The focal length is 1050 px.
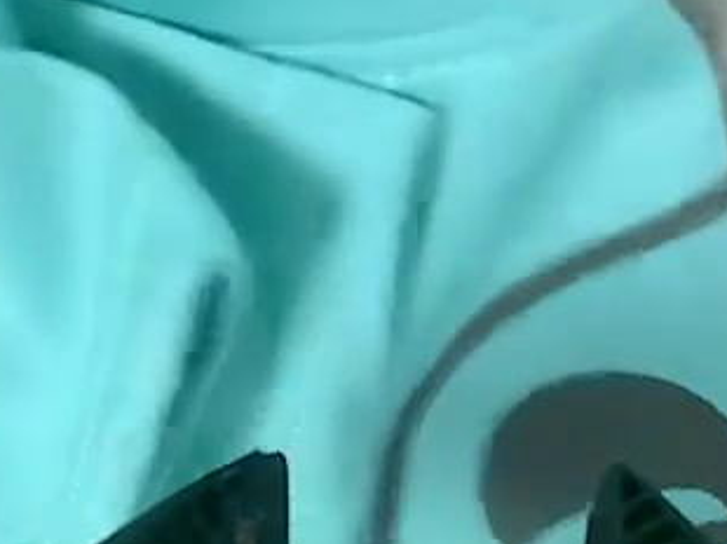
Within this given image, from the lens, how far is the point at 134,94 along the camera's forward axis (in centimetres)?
13.4

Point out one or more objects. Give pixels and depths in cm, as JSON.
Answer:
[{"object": "teal shirt", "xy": [62, 102], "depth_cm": 13.2}]

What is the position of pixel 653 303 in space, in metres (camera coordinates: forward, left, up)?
(0.143, -0.039, -0.004)

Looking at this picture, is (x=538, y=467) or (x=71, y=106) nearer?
(x=71, y=106)

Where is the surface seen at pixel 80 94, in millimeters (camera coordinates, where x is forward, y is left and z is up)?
(131, 35, 22)

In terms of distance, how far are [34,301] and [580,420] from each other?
7.7cm

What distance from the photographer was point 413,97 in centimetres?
13.5

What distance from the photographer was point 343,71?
134 millimetres

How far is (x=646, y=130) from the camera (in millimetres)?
139

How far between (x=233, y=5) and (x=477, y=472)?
73 mm

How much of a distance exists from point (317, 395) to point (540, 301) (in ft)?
0.110

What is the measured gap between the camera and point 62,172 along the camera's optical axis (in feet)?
0.443

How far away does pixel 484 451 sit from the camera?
0.498ft

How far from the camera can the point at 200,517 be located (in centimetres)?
11.7

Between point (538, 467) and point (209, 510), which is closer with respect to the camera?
point (209, 510)

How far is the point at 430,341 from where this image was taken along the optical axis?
0.477ft
